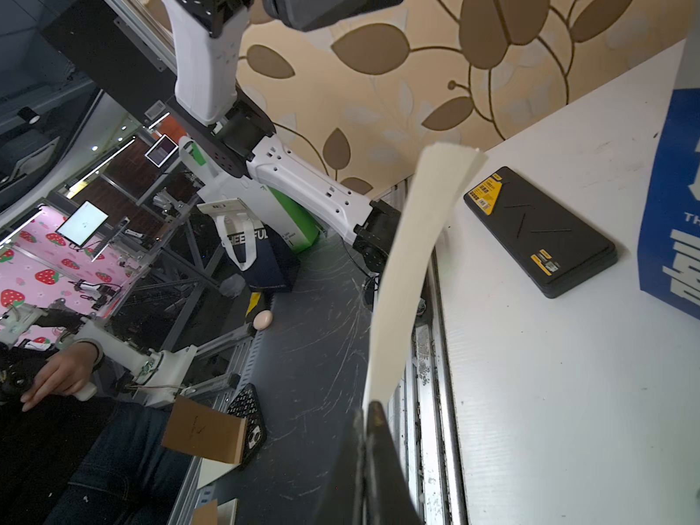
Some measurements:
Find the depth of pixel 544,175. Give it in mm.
466
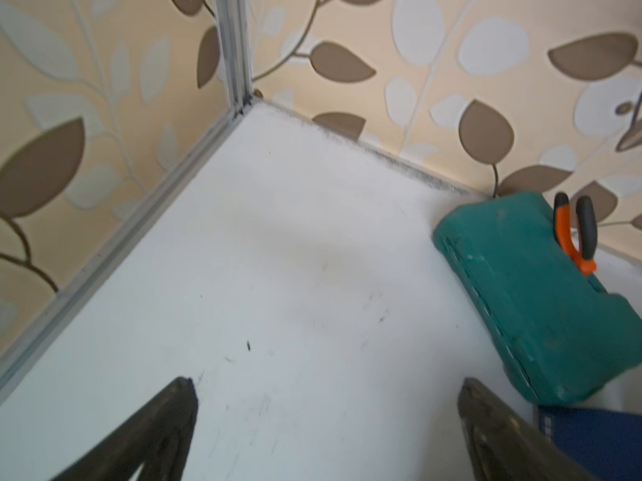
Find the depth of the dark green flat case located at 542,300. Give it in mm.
321
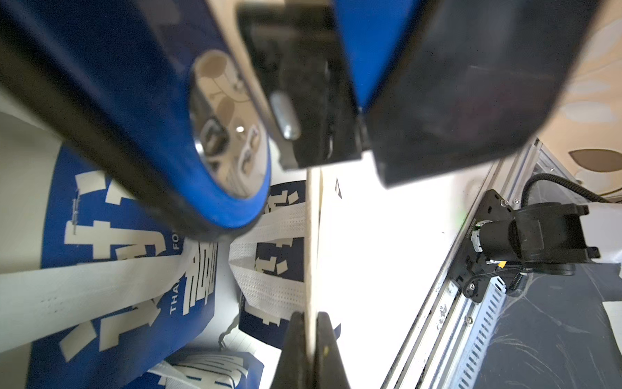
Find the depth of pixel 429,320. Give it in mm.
368
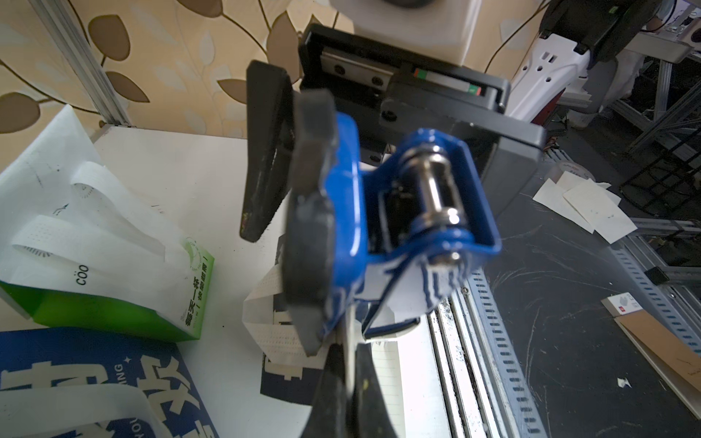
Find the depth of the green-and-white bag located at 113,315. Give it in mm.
229
